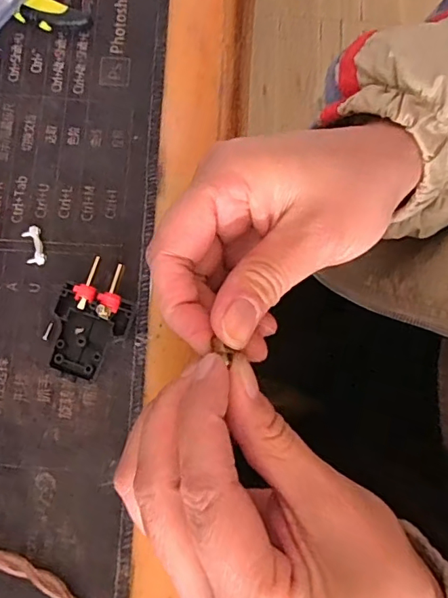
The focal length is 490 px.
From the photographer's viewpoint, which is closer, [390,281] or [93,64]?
[93,64]

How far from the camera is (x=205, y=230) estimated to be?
185mm

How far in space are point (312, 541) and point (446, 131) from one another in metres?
0.177

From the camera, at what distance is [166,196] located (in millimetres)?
263

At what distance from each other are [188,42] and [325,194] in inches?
5.94

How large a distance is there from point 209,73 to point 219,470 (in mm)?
220

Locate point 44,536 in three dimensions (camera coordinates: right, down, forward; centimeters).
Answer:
(-8.6, 10.9, 23.1)

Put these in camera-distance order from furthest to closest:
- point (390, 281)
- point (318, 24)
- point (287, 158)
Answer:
1. point (318, 24)
2. point (390, 281)
3. point (287, 158)

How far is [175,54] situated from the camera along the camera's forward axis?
0.270m

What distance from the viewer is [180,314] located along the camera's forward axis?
0.182 metres

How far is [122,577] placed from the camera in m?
0.233

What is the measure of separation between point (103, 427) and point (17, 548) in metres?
0.065

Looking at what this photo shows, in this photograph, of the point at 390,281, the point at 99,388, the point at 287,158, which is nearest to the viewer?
the point at 287,158

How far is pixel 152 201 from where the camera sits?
0.852 ft

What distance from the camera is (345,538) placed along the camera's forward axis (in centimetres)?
17.7

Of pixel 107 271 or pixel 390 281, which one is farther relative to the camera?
pixel 390 281

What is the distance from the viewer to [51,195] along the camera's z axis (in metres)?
0.252

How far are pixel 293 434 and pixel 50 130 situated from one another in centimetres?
20.0

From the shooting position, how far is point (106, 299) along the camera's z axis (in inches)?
9.23

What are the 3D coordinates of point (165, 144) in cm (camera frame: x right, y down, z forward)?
(-3.5, -8.9, 26.5)

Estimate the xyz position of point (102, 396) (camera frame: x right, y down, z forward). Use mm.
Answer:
(-63, 46, 243)

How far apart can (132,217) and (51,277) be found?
0.053m
